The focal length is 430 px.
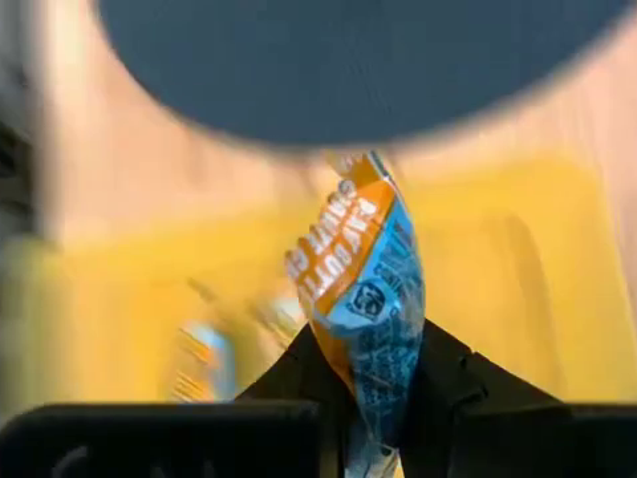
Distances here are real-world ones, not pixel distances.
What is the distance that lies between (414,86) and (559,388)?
0.168 meters

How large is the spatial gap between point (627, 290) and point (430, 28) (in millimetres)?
167

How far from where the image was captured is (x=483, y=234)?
0.216 metres

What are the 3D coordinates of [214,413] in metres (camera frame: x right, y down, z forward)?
(-0.008, 0.014, 0.034)

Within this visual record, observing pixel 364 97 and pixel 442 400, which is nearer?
pixel 442 400

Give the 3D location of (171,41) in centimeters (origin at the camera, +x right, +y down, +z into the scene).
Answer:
(-9.6, -12.9, 28.0)

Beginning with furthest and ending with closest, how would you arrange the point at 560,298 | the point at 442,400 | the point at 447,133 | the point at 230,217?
the point at 230,217
the point at 447,133
the point at 560,298
the point at 442,400

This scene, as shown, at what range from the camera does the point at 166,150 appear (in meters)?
0.271

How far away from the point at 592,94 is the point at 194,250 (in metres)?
0.229

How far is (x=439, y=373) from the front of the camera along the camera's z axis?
67 millimetres

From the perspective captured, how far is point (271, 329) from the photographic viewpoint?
0.235 metres

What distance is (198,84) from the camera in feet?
0.887

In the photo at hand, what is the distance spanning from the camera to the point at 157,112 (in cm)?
27.7

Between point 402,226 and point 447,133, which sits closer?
point 402,226

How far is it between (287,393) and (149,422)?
28 millimetres

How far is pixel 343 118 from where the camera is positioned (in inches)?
9.57

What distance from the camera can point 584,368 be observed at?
196 mm

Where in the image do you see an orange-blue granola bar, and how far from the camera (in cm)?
(362,295), 6.5 cm
